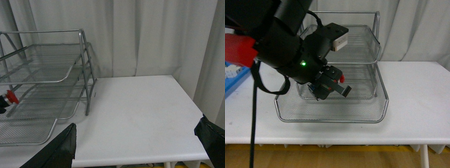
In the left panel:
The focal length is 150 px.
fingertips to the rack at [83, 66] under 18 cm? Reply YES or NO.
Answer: NO
